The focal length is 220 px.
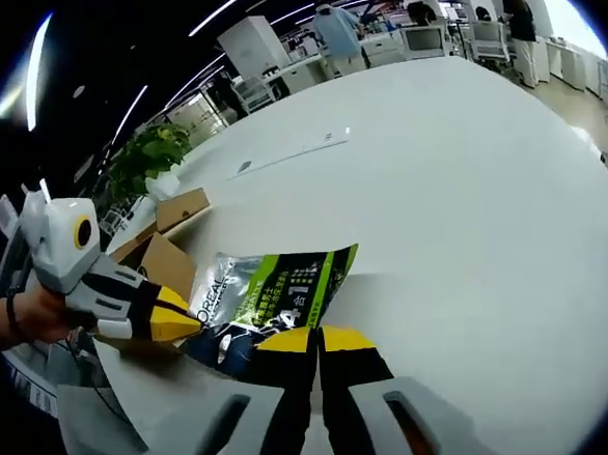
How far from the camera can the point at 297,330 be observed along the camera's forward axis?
10.5 centimetres

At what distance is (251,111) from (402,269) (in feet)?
11.178

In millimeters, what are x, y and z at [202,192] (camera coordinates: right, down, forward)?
(-203, -71, 403)

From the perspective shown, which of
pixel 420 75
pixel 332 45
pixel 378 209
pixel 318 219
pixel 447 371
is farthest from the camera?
pixel 332 45

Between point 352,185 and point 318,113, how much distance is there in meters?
0.339

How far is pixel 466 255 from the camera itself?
14.5cm

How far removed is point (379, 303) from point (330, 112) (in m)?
0.465

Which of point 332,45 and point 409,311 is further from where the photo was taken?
point 332,45

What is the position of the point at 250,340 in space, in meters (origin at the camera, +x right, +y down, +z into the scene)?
(-0.041, 0.084, 0.144)

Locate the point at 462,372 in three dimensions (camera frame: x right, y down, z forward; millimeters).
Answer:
(107, 100, 94)

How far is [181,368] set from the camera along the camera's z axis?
20.5cm

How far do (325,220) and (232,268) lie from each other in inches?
4.57

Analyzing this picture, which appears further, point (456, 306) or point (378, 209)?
point (378, 209)

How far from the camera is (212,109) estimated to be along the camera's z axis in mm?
4915

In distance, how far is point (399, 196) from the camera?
0.723 feet

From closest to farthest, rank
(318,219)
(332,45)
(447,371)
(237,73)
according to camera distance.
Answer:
(447,371)
(318,219)
(332,45)
(237,73)

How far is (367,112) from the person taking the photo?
0.390 metres

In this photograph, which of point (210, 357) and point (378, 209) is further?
point (378, 209)

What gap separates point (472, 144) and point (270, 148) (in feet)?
1.359

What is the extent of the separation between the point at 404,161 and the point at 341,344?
243 mm

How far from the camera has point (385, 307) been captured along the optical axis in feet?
0.514

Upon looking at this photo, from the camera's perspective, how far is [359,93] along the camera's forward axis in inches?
19.29

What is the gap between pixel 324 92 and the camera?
0.640 metres
